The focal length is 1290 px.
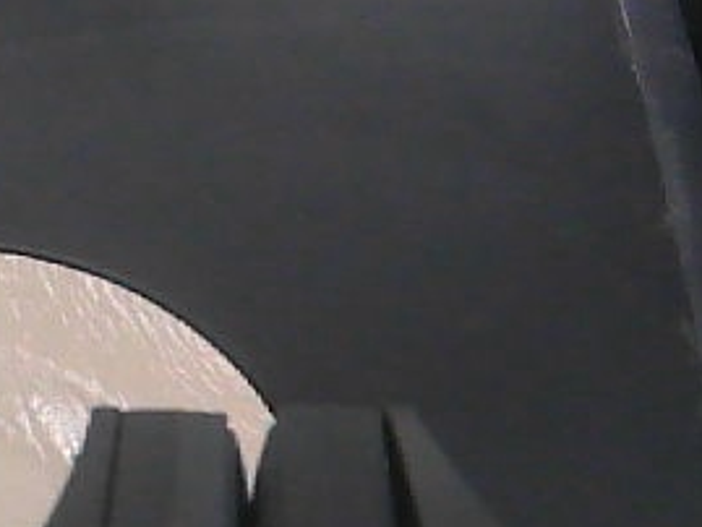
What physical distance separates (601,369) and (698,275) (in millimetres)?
58

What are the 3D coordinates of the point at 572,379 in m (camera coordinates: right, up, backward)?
(0.069, -0.036, -0.419)

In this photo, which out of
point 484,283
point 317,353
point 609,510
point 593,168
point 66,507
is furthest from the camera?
point 593,168

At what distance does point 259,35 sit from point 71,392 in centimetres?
23.0

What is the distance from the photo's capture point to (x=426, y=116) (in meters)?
0.506

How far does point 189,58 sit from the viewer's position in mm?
522

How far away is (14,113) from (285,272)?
0.132 meters

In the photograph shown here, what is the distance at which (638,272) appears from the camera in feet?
1.491

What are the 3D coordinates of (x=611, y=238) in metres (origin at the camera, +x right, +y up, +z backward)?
(0.091, 0.009, -0.466)

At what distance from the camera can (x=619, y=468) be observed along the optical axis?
398 mm

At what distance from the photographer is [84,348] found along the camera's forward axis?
1.175 ft

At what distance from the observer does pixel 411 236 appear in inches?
18.09

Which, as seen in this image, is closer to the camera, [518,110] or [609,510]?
[609,510]

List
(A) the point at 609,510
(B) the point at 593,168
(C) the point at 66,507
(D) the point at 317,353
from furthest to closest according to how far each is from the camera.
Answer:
(B) the point at 593,168
(D) the point at 317,353
(A) the point at 609,510
(C) the point at 66,507

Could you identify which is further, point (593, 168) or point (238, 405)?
point (593, 168)

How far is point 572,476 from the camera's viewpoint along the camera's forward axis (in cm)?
39.5

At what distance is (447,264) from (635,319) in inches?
2.51

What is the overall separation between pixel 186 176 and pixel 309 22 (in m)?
0.111

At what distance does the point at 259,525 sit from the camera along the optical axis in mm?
108

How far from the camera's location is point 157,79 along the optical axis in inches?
20.13

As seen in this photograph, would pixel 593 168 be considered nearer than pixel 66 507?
No

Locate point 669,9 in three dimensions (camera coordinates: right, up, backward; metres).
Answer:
(0.137, 0.111, -0.568)

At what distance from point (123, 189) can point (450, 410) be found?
145 millimetres
